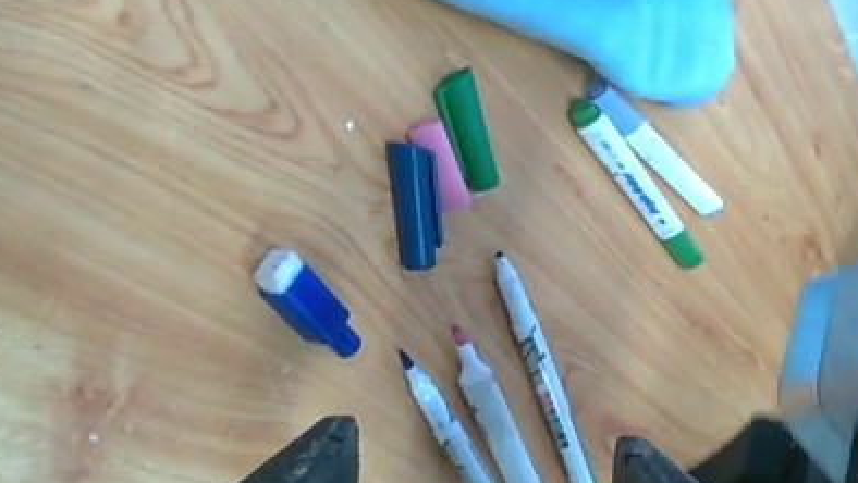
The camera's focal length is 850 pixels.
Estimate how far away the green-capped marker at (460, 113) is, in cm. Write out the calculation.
Physical size ≈ 4.1 cm
Edges: (450, 73), (480, 189)
Size in pixels = √((480 - 450)² + (189 - 73)²) = 120 px
Distance from the camera = focal length · physical size / size in pixels = 850 · 4.1 / 120 = 29.0 cm
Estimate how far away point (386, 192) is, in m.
0.28
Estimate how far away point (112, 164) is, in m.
0.21
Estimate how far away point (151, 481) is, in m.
0.22
